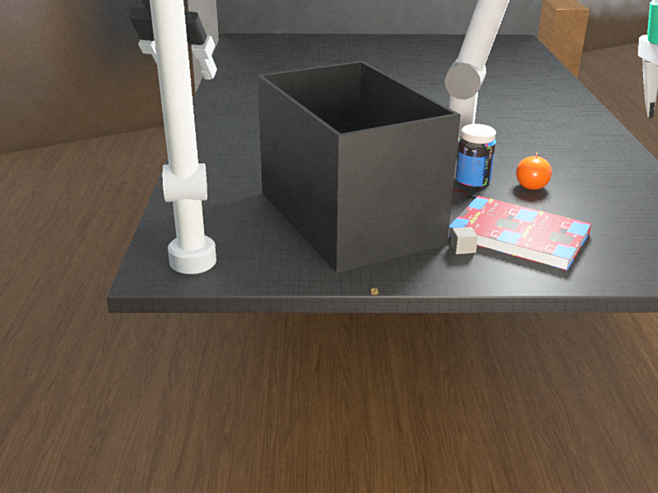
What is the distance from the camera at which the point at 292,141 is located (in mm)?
1165

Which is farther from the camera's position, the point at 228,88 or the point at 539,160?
the point at 228,88

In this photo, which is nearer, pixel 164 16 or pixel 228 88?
pixel 164 16

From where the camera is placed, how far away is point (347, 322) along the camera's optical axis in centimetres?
213.4

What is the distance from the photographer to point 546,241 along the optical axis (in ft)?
3.827

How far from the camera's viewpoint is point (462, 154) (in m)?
1.358

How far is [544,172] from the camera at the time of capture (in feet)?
4.398

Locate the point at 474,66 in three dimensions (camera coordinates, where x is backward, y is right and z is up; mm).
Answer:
(-1430, 279, 348)

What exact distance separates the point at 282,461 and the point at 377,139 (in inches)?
35.94

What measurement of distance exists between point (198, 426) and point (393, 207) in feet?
2.991

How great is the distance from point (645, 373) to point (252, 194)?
121.8 cm

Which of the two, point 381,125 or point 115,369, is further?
point 115,369

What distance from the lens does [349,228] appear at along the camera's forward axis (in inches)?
42.95

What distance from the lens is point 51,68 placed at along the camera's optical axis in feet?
10.174

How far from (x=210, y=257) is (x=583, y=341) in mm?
1323

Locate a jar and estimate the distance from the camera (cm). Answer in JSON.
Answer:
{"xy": [475, 155], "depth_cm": 134.3}

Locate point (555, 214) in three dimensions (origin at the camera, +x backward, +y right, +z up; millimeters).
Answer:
(-1246, 380, 53)

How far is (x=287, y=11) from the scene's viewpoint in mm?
2308
